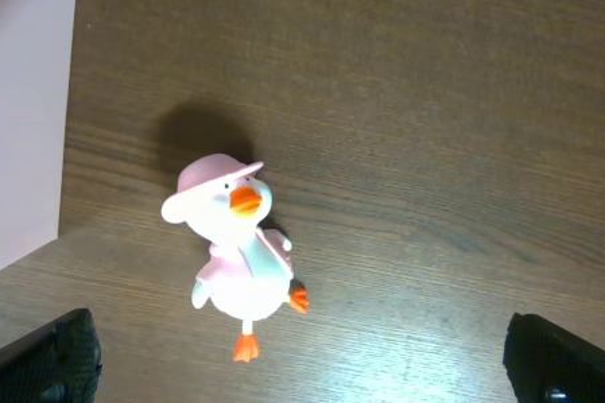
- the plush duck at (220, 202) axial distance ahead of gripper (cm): 15
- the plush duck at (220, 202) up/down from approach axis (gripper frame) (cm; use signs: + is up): -5
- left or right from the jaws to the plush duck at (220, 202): left
